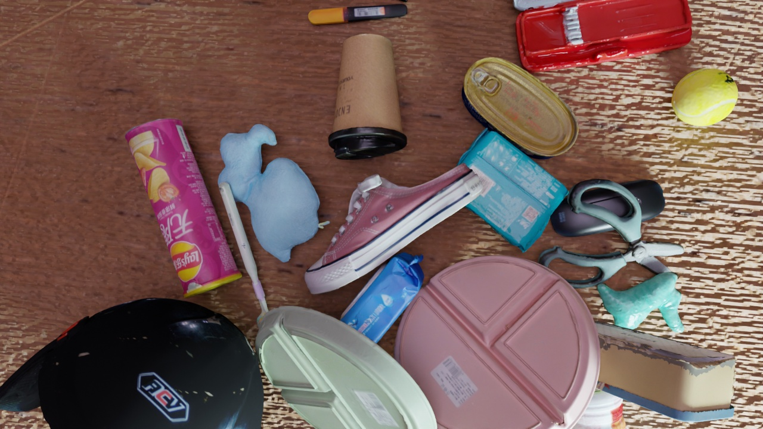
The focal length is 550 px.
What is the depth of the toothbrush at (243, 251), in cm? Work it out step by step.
Opposite edges: (224, 182), (263, 316)
Real size parallel to the image plane ≈ 17.2 cm
Size in the image = √((263 − 224)² + (316 − 182)²) = 140 px
Distance from the camera = focal length × real size ÷ size in the image = 550 × 17.2 ÷ 140 = 67.6 cm
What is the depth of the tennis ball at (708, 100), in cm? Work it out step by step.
Opposite edges: (671, 97), (737, 97)
Real size parallel to the image plane ≈ 7.6 cm
Size in the image = 737 − 671 = 66 px
Distance from the camera = focal length × real size ÷ size in the image = 550 × 7.6 ÷ 66 = 63.3 cm
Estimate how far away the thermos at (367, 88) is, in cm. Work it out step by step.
Opposite edges: (351, 36), (369, 157)
Real size parallel to the image plane ≈ 14.6 cm
Size in the image = √((369 − 351)² + (157 − 36)²) = 122 px
Distance from the camera = focal length × real size ÷ size in the image = 550 × 14.6 ÷ 122 = 65.8 cm
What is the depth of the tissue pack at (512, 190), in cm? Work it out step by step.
Opposite edges: (462, 154), (548, 223)
Real size parallel to the image plane ≈ 13.0 cm
Size in the image = √((548 − 462)² + (223 − 154)²) = 110 px
Distance from the camera = focal length × real size ÷ size in the image = 550 × 13.0 ÷ 110 = 65.0 cm
